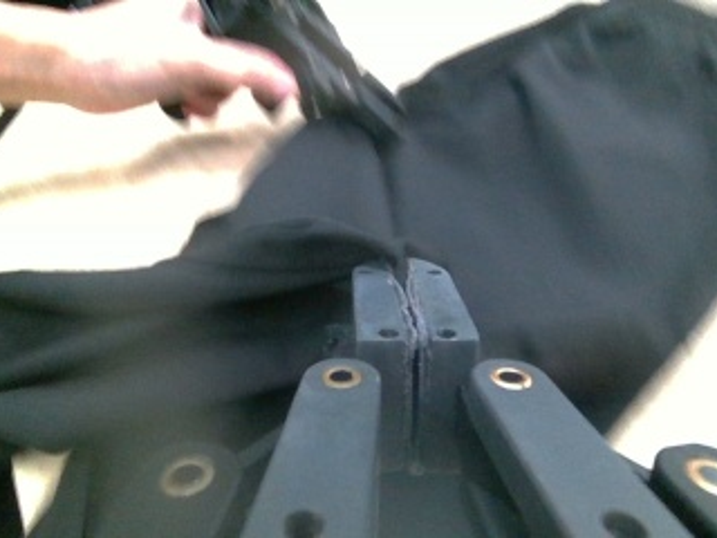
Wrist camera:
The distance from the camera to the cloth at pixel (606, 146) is 12in.
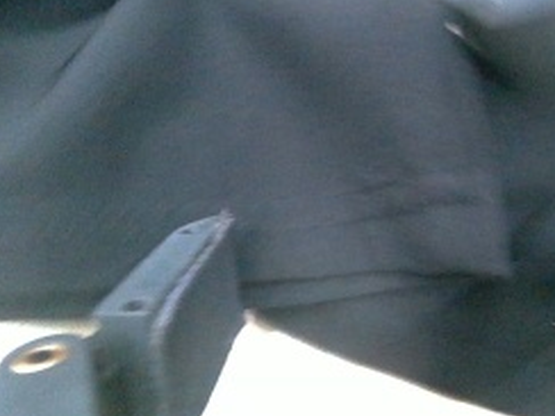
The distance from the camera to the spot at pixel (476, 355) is 4in.
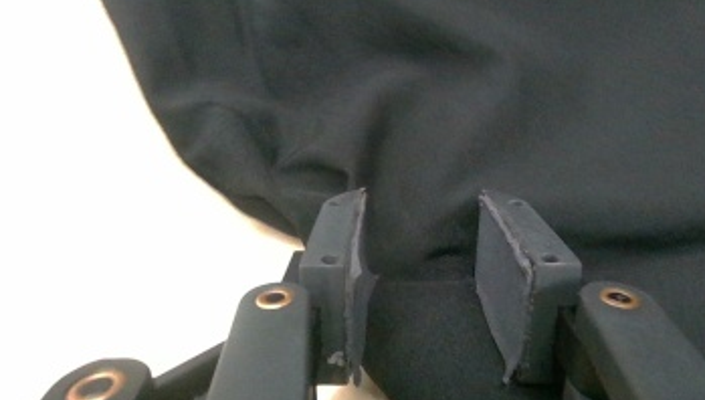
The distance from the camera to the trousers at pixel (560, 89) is 6in.
